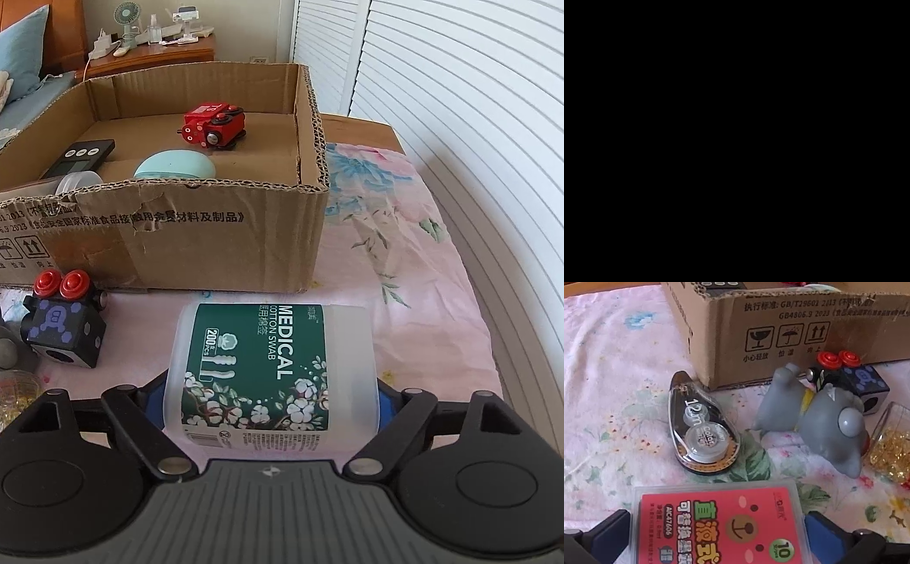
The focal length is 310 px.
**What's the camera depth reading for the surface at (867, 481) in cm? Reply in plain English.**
The surface at (867, 481) lies at roughly 18.7 cm from the camera.

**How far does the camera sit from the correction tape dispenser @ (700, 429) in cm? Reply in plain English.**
The distance between the lens and the correction tape dispenser @ (700, 429) is 18.7 cm.

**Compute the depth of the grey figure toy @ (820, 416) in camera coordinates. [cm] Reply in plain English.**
The grey figure toy @ (820, 416) sits 17.1 cm from the camera.

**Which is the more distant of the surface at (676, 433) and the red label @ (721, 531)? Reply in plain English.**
Checking the surface at (676, 433) against the red label @ (721, 531), the farther from the camera turns out to be the surface at (676, 433).

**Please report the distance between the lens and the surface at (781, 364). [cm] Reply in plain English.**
From where the picture was taken, the surface at (781, 364) is about 22.9 cm away.

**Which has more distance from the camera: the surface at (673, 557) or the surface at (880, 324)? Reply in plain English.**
Of the surface at (880, 324) and the surface at (673, 557), the camera is farther from the surface at (880, 324).

